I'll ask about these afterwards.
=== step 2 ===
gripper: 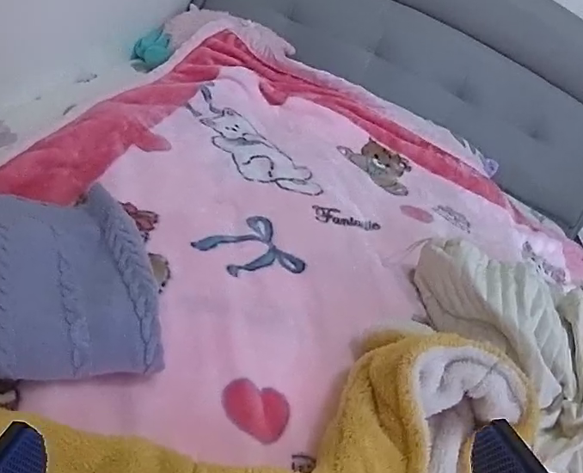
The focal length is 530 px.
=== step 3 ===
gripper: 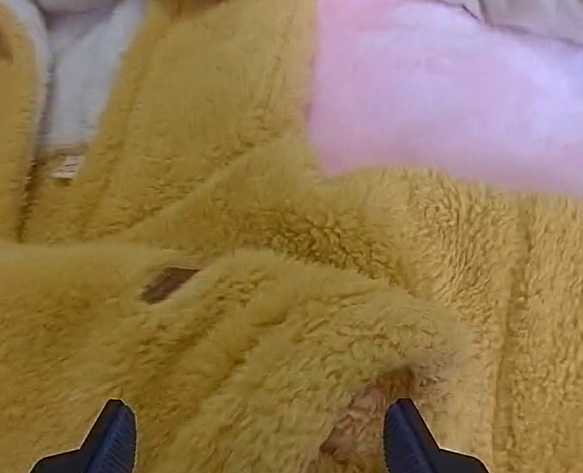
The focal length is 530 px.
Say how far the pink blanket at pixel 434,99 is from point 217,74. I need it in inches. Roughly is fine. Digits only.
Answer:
5
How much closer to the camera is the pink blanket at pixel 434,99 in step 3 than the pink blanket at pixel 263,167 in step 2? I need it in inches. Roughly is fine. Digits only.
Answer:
29
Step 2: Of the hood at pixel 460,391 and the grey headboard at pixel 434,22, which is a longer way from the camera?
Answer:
grey headboard
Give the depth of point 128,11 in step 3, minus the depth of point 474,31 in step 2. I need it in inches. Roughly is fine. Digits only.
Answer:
-50
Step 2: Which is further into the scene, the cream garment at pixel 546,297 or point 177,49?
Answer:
point 177,49
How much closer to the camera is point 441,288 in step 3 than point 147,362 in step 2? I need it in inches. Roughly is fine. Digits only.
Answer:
12
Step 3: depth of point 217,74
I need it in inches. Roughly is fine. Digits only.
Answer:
10
